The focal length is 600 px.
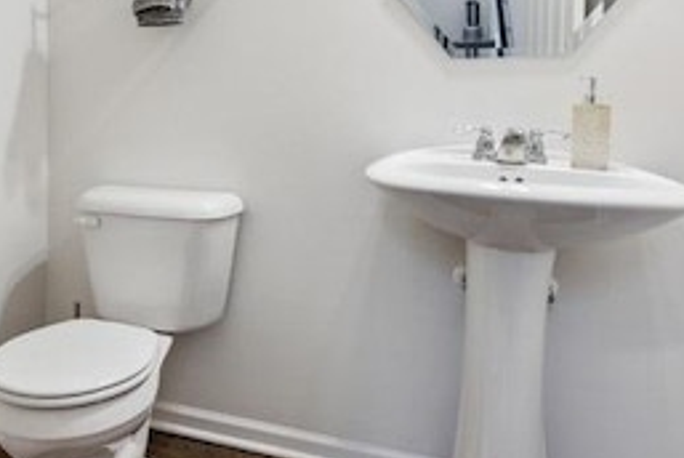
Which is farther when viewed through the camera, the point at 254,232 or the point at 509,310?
the point at 254,232

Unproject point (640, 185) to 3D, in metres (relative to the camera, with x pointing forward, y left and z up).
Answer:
(1.20, -0.49, 0.10)

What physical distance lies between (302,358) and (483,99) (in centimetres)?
79

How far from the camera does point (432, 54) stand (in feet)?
4.76

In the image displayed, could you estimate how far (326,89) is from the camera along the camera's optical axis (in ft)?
4.91

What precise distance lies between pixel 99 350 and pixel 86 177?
2.05ft

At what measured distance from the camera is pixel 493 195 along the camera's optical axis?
1063 mm

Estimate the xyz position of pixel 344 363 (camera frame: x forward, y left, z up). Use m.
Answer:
(1.64, 0.02, -0.32)

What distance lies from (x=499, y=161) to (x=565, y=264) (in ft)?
1.00

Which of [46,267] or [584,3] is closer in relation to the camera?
[584,3]

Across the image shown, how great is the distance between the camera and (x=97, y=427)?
1.13m

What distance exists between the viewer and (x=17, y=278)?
1.60 m

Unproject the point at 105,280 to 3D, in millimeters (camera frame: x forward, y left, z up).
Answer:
(1503, 624, -132)

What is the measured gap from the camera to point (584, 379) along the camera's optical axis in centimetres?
156

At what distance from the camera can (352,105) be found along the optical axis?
4.91 feet

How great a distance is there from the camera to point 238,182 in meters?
1.59

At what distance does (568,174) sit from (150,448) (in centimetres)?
125

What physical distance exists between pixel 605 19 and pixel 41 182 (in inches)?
59.1

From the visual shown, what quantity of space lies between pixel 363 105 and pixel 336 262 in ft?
1.32

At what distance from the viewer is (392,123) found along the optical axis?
1.49 metres
